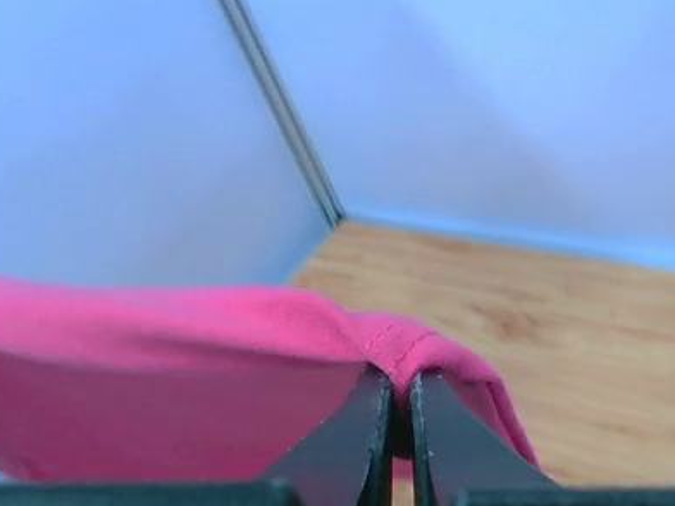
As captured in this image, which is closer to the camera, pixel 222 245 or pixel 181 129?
pixel 181 129

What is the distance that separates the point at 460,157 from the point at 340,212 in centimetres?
34.6

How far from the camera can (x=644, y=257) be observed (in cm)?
88.7

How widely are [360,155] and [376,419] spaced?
1071 mm

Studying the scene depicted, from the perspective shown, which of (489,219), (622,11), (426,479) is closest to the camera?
(426,479)

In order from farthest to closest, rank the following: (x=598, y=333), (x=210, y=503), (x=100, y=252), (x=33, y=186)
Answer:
(x=100, y=252)
(x=33, y=186)
(x=598, y=333)
(x=210, y=503)

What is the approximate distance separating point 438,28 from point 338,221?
1.629 feet

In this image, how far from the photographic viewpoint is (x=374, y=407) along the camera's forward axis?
0.341 ft

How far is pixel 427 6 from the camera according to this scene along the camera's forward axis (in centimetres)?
86.0

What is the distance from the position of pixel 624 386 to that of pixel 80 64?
80.9 cm

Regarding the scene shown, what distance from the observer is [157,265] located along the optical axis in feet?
3.452

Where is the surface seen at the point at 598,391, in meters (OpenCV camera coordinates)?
(0.312, 0.166, 0.766)

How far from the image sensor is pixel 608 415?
28.98 inches

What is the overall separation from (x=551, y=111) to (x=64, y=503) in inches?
34.79

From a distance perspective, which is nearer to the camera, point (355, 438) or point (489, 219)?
point (355, 438)

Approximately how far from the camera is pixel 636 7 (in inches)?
27.13

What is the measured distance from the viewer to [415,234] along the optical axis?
113.5 cm

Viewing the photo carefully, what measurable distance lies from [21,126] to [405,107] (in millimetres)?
518

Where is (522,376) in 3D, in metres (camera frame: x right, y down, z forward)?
(0.236, 0.157, 0.828)

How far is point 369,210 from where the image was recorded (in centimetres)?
124.2

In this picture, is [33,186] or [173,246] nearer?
[33,186]

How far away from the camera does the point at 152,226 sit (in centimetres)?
103.6

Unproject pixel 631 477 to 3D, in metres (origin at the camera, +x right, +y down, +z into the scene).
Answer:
(0.311, 0.239, 0.672)
